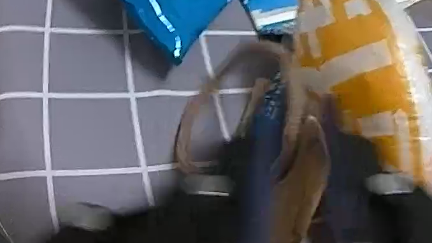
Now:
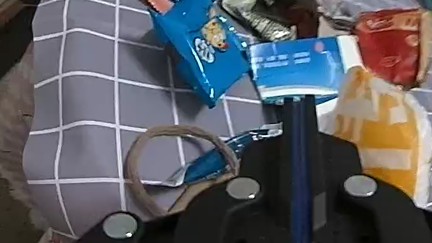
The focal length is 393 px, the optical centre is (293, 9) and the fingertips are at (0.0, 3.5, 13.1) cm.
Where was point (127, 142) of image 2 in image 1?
[57, 116]
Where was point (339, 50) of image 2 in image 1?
out of view
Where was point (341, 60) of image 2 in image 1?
out of view
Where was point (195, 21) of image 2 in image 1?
out of view
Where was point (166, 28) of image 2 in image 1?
out of view
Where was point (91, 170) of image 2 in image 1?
[16, 161]
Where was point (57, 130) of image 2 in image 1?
out of view
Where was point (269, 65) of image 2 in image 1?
out of view
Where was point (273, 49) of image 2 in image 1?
out of view
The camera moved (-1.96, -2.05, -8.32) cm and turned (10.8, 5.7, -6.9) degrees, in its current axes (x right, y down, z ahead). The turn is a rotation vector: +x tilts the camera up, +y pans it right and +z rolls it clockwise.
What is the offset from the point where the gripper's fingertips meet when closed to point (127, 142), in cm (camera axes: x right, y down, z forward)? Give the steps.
Match in image 1: (57, 116)
Lens distortion: too large to triangulate
Depth by eye ~ 19.7 cm
Right of the camera ~ -9.3 cm
Down from the camera ~ 7.4 cm
Offset = (right, down, depth) - fingertips = (-9.3, 7.4, 19.7) - (0.0, 3.5, 13.1) = (-9.3, 3.9, 6.6) cm
Is that point where the fingertips would close? no
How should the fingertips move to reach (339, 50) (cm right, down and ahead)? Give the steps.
Match in image 1: out of view, so can't triangulate
Depth by eye ~ 34.6 cm
Right of the camera = (x - centre x) * depth / focal length = (339 - 293) * 34.6 / 393 = 4.0 cm
Down from the camera = (y - centre y) * depth / focal length = (50 - 9) * 34.6 / 393 = 3.6 cm
Offset = (right, down, depth) - fingertips = (4.0, 3.6, 34.6) - (0.0, 3.5, 13.1) = (4.0, 0.1, 21.5) cm
Is that point where the fingertips would close? no
